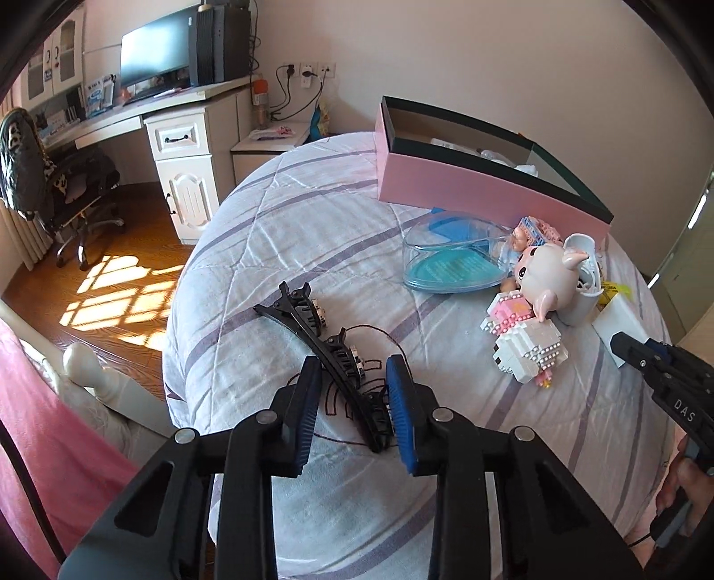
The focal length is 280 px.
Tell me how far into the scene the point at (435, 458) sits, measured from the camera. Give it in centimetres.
6.4 cm
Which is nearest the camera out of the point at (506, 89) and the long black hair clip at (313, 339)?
the long black hair clip at (313, 339)
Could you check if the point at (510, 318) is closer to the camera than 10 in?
yes
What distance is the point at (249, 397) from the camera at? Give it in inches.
4.3 in
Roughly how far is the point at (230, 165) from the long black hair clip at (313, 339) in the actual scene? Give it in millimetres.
1176 mm
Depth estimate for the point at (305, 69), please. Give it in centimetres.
98.3 cm
